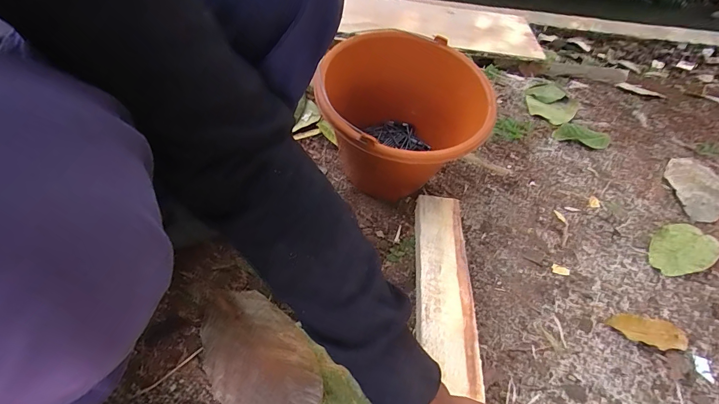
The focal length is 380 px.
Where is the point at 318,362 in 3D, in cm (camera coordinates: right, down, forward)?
(-4.7, 18.4, 43.4)

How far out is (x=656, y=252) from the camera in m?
0.58

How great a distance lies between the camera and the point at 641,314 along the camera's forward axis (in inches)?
20.25

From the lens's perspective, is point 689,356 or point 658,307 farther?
point 658,307

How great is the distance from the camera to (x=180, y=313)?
476 mm

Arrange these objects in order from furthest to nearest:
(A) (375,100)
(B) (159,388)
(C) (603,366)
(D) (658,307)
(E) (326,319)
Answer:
(A) (375,100)
(D) (658,307)
(C) (603,366)
(B) (159,388)
(E) (326,319)

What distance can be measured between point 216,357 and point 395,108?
1.680 feet

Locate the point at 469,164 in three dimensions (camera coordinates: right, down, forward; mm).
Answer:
(199, -68, 688)

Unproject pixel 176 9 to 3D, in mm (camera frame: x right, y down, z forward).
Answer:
(-102, -107, 211)

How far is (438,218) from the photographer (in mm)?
510

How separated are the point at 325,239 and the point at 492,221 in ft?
1.37

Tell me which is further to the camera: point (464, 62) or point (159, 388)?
point (464, 62)

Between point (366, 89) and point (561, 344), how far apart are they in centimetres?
51.9

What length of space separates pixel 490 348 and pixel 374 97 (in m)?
0.48

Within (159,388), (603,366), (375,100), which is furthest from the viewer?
(375,100)

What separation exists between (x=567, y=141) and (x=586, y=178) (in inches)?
3.82

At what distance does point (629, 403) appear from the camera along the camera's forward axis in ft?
1.44

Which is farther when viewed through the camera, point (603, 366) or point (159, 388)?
point (603, 366)

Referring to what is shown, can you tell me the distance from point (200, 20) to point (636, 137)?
0.87 m

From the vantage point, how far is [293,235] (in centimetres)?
25.8

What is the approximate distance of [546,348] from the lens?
0.48 meters

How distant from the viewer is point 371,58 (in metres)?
0.66

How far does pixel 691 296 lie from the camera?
1.752ft
